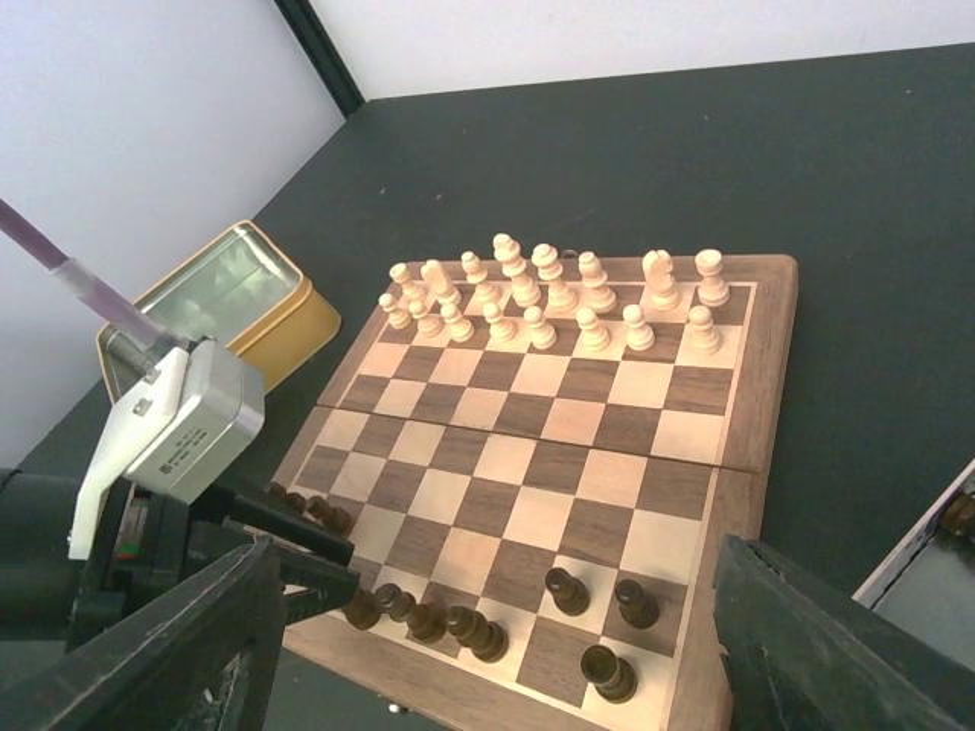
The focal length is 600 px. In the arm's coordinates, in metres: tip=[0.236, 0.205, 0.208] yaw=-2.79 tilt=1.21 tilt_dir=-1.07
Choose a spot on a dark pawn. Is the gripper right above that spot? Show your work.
Dark pawn: pixel (607, 670)
Spot straight below the gripper: below the picture
Offset right in the picture ~ -0.013 m
Offset up in the picture ~ 0.023 m
Picture right, in the arm's axes = (cos(yaw), sin(yaw)) = (cos(-2.79), sin(-2.79)) = (-0.939, -0.344)
Picture up, in the arm's axes = (-sin(yaw), cos(yaw)) = (0.344, -0.939)
Move = offset right * picture right + offset up * picture up = -0.013 * (-0.939, -0.344) + 0.023 * (0.344, -0.939) = (0.020, -0.017) m
New position = tip + move = (0.236, 0.205) + (0.020, -0.017) = (0.256, 0.188) m
Length of the move = sqrt(0.020**2 + (-0.017)**2) = 0.026 m
Lined up (within 0.02 m)? 0.026 >= 0.02, so no
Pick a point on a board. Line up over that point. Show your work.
Board: pixel (489, 465)
Spot straight below the gripper: below the picture
Offset right in the picture ~ -0.070 m
Offset up in the picture ~ 0.141 m
Picture right, in the arm's axes = (cos(yaw), sin(yaw)) = (cos(-2.79), sin(-2.79)) = (-0.939, -0.344)
Picture up, in the arm's axes = (-sin(yaw), cos(yaw)) = (0.344, -0.939)
Move = offset right * picture right + offset up * picture up = -0.070 * (-0.939, -0.344) + 0.141 * (0.344, -0.939) = (0.114, -0.108) m
New position = tip + move = (0.236, 0.205) + (0.114, -0.108) = (0.350, 0.097) m
Length of the move = sqrt(0.114**2 + (-0.108)**2) = 0.157 m
Lined up already (within 0.02 m)? 0.157 >= 0.02, so no
